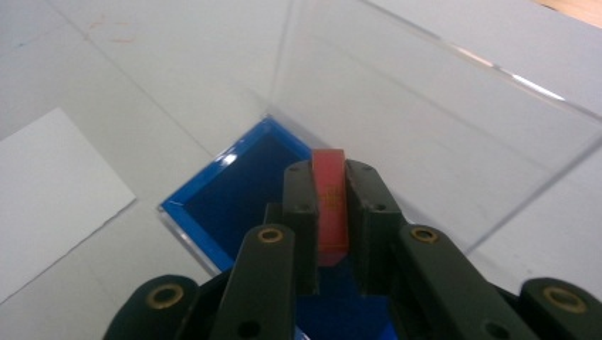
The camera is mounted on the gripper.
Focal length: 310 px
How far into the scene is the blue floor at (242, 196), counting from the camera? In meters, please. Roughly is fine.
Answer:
0.17 meters
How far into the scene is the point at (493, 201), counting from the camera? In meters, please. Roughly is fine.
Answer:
0.18 meters
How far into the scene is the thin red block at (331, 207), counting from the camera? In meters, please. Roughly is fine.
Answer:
0.09 meters
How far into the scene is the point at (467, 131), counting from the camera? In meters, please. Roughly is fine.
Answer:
0.21 meters
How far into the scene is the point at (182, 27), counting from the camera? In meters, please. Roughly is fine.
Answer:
0.26 meters
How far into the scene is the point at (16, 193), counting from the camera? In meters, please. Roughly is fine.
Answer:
0.19 meters
